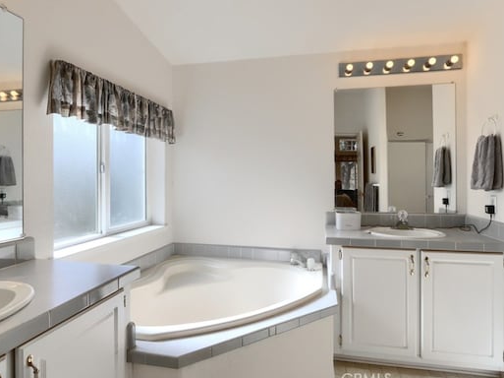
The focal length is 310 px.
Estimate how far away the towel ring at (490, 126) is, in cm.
219.2
